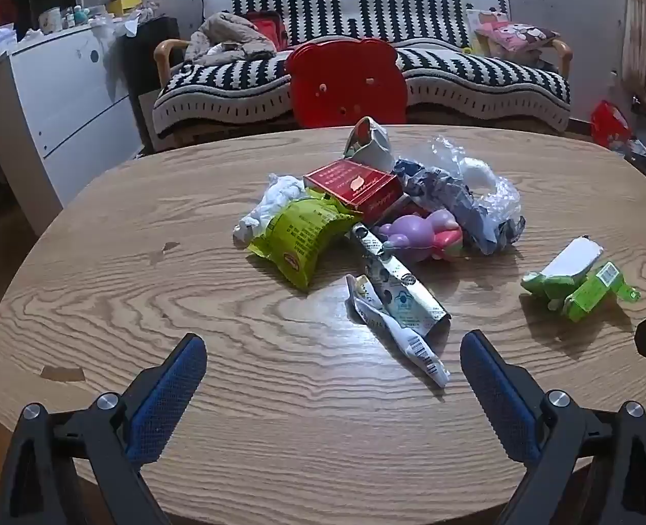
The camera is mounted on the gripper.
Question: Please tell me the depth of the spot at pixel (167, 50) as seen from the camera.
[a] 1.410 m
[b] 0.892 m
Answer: b

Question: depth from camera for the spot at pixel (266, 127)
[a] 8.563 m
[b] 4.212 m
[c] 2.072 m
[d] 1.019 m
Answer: d

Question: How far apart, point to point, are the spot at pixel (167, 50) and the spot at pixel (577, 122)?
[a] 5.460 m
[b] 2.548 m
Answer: b

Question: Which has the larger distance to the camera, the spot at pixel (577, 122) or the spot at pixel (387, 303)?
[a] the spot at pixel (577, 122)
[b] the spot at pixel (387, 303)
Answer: a

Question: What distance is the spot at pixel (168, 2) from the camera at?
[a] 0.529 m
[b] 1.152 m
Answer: b

